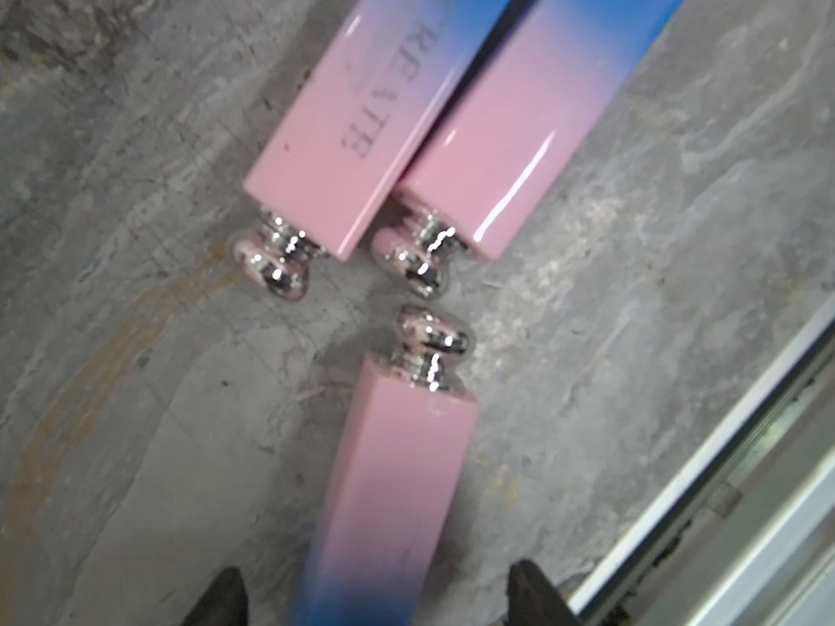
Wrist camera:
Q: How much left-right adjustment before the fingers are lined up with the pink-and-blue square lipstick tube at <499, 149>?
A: right by 0.019 m
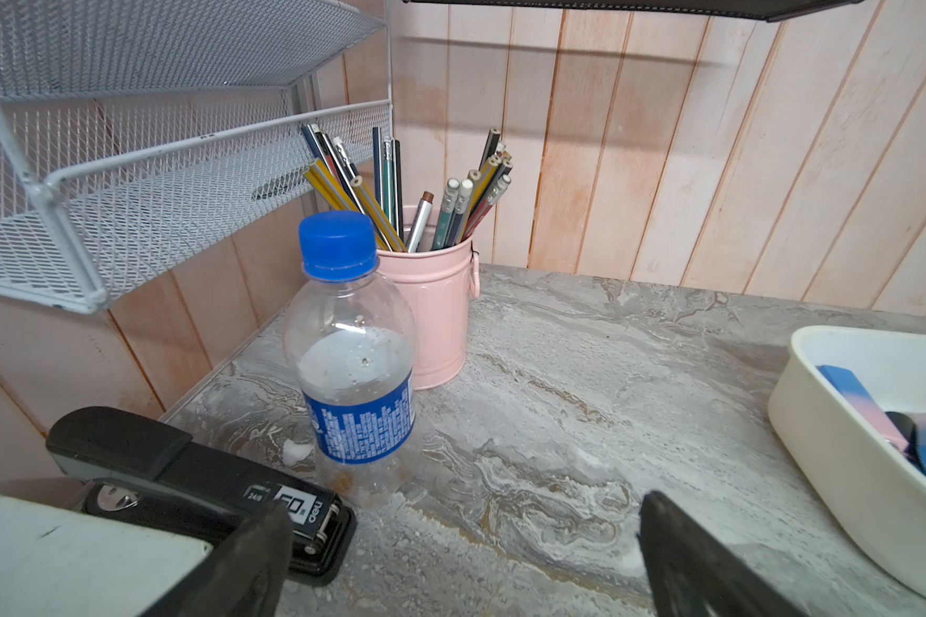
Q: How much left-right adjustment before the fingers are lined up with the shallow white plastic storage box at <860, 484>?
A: right by 0.216 m
